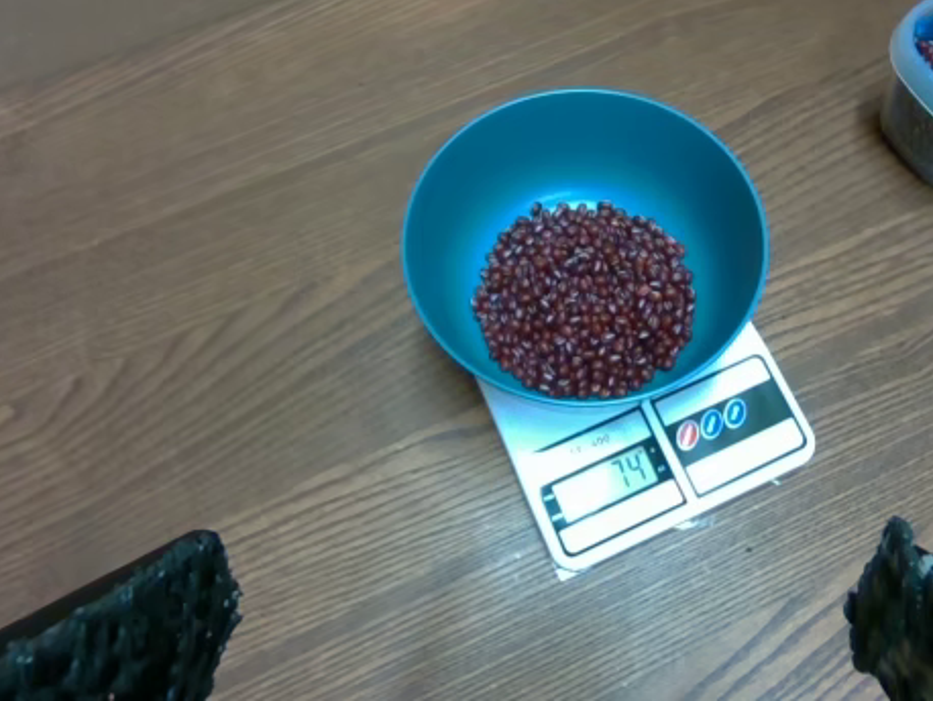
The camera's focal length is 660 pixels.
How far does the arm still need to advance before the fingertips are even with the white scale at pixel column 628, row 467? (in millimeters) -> 209mm
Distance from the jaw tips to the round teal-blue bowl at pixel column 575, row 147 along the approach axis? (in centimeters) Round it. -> 30cm
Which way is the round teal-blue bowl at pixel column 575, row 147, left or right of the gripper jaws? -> right
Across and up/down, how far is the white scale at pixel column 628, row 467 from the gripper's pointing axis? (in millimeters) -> right 38mm; down 141mm
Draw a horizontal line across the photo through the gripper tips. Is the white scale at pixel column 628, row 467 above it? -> yes
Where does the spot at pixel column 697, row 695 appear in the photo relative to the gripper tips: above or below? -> below
